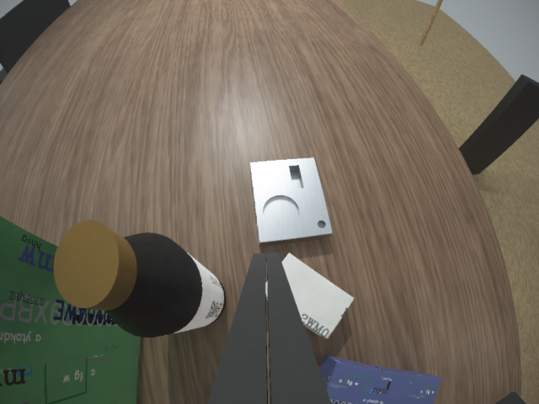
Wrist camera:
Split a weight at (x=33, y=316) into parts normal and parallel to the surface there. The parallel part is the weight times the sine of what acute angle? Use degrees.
90
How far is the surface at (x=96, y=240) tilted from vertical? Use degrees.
90
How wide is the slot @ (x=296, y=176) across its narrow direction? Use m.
0.011
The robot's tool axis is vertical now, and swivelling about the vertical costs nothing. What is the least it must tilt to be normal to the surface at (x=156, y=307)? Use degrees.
66
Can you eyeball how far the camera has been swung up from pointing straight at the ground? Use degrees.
25
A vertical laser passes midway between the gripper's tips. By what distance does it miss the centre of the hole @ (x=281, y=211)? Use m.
0.065
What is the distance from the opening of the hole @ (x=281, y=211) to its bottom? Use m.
0.004
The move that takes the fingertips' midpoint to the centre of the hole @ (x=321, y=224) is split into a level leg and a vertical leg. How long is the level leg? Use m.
0.074
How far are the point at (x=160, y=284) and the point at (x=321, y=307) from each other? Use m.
0.138
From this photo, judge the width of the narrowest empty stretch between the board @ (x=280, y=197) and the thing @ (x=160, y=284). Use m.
0.049
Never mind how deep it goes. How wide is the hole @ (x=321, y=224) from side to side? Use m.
0.008
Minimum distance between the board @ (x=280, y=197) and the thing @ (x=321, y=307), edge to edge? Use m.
0.015
